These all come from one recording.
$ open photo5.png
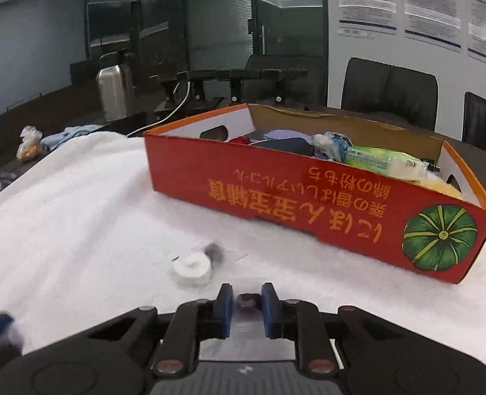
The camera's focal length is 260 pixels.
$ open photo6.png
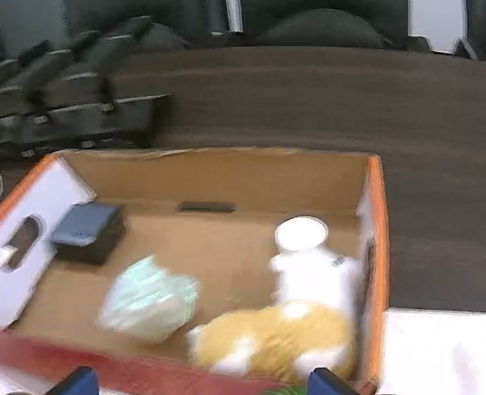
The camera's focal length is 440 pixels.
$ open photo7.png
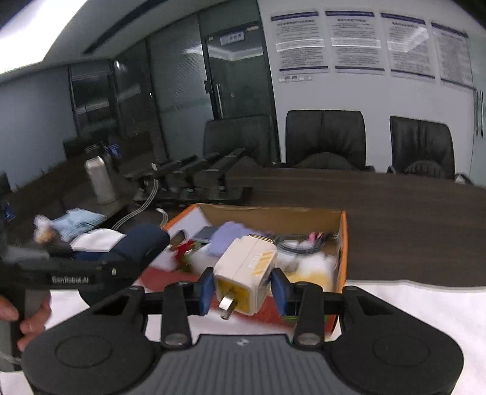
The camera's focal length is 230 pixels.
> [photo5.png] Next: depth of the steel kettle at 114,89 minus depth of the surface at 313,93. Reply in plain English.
Looks like -46.8 centimetres.
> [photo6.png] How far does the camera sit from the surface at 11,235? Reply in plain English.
The depth is 36.2 centimetres.
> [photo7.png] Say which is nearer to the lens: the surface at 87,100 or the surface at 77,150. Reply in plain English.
Should be the surface at 77,150.
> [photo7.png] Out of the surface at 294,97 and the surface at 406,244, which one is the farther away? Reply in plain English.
The more distant is the surface at 294,97.
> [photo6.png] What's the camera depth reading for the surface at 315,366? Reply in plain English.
Somewhere near 23.4 centimetres.
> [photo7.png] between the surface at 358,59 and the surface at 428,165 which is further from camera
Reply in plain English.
I think the surface at 358,59.
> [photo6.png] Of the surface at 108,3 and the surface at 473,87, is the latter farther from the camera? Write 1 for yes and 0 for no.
0
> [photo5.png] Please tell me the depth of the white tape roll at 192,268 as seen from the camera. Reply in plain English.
I'd estimate 17.9 centimetres.
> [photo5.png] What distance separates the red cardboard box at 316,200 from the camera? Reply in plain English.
18.4 centimetres from the camera.
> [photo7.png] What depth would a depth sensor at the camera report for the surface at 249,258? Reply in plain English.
13.5 centimetres, roughly.
